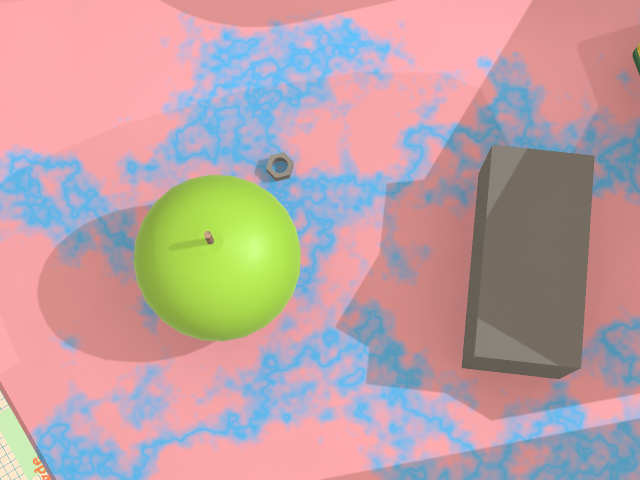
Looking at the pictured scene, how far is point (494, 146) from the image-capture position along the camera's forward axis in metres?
0.418

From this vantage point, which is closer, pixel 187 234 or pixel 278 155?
pixel 187 234

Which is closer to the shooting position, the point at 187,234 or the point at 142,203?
the point at 187,234

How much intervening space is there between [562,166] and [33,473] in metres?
1.078

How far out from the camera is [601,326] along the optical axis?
44.1 cm

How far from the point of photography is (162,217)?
1.311 ft

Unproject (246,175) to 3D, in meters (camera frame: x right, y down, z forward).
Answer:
(-0.029, -0.026, 0.455)

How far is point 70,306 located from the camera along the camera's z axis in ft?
1.456

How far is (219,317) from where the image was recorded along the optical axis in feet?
1.301

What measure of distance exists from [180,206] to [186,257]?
0.019m

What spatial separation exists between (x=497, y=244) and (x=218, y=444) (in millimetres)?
129

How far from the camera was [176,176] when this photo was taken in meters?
0.455

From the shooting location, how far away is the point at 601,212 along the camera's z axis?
451 millimetres

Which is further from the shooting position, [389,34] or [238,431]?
[389,34]

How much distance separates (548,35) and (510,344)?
0.140 meters

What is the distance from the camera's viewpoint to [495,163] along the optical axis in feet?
1.365

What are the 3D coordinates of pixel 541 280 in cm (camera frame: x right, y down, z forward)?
(7.9, 1.4, 40.7)
